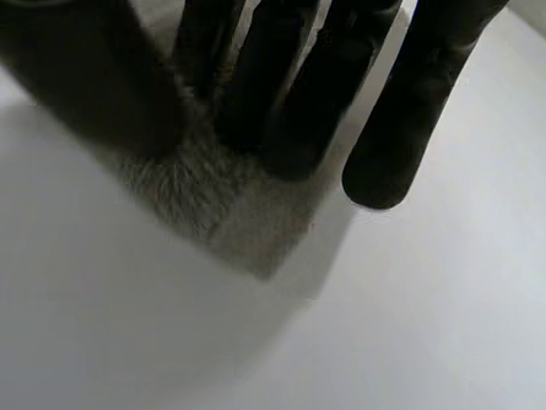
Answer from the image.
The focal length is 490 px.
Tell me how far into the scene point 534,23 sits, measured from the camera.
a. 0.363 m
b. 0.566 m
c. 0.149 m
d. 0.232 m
b.
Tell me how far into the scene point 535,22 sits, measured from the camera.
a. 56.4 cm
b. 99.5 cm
a.
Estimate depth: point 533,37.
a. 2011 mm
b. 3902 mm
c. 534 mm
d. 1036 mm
c.
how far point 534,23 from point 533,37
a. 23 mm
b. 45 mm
b.
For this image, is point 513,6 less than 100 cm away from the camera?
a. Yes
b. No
a.
